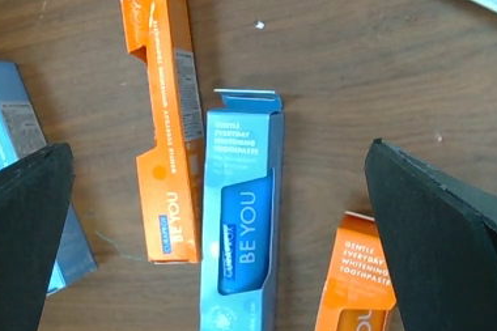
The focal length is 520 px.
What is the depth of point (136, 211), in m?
0.34
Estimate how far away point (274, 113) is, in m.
0.29
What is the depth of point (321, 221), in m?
0.30
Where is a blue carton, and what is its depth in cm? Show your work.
Pixel: (238, 254)
Edge pixels: (203, 242), (277, 245)
Apparent size = sqrt((277 - 203)^2 + (245 - 242)^2) = 74 px
True size: about 4.3 cm
Distance = focal length * true size / apparent size = 520 * 4.3 / 74 = 30.2 cm
